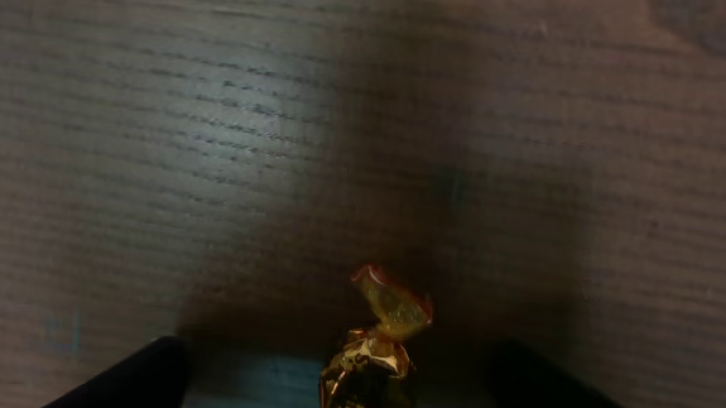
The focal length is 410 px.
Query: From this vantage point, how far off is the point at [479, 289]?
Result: 9 centimeters or so.
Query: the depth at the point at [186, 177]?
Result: It's 9 centimeters away.
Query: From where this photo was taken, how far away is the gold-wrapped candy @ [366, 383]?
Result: 8 centimeters.
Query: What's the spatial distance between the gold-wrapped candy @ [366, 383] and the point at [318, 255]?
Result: Roughly 3 centimeters.
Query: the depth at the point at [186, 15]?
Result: 9 centimeters or so.
